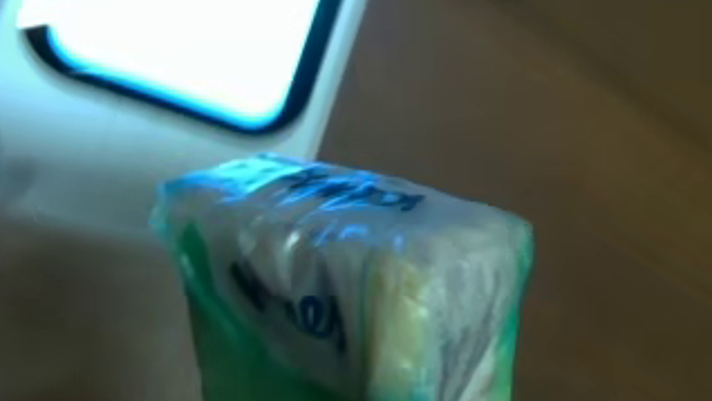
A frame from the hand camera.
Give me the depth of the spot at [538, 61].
314 mm
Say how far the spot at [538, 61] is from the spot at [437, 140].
63 mm
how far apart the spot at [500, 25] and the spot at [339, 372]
241 mm
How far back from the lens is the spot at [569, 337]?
303 mm
